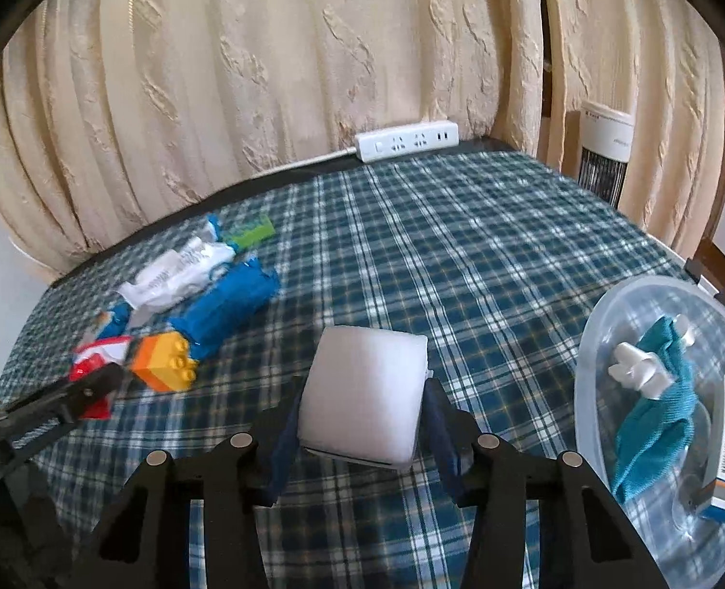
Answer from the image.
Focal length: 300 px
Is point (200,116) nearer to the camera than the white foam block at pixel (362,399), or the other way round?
The white foam block at pixel (362,399)
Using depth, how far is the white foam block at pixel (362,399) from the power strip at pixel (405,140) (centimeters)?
46.1 cm
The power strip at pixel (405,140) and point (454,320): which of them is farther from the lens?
The power strip at pixel (405,140)
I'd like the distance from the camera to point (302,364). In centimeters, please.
18.4 cm
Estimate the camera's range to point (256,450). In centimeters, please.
7.3 cm
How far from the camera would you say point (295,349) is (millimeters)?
194 mm
